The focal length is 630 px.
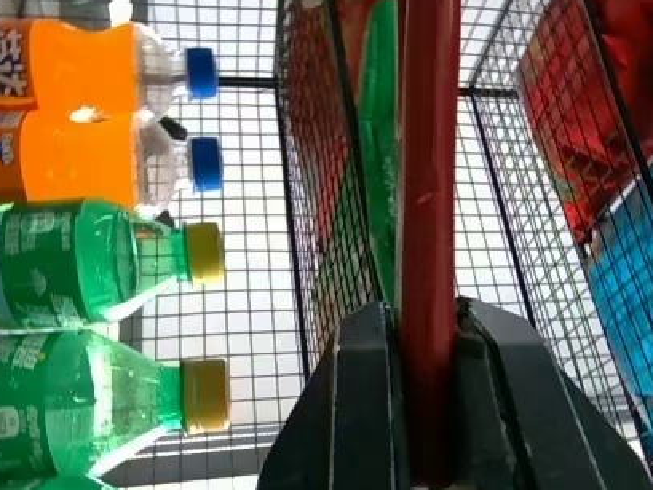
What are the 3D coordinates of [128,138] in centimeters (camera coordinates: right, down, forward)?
(-10.8, -5.9, 34.9)

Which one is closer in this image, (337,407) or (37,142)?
(337,407)

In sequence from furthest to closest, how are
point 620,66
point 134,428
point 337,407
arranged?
point 620,66 → point 134,428 → point 337,407

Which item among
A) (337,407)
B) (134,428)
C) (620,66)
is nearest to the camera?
(337,407)

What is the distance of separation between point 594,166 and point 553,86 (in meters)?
0.06

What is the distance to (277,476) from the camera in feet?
0.21

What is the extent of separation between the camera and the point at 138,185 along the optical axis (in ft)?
1.12

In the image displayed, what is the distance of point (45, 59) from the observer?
341 millimetres

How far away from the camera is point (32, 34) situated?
34.0 cm

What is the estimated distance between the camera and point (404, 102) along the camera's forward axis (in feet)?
0.24

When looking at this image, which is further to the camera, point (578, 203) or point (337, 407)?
point (578, 203)

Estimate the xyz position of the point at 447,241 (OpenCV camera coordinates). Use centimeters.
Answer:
(1.4, 0.0, 7.3)

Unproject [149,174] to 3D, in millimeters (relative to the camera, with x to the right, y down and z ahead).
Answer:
(-99, -39, 356)

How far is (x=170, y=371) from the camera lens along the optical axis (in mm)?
285

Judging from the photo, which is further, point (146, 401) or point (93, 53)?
point (93, 53)

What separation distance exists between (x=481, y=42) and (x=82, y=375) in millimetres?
409

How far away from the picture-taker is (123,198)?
33.3cm

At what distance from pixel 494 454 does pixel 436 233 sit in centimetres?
2.5

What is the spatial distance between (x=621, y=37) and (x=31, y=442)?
1.130 feet

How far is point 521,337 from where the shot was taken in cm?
7.8

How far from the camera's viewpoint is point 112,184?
329mm

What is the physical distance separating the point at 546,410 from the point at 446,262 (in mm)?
20
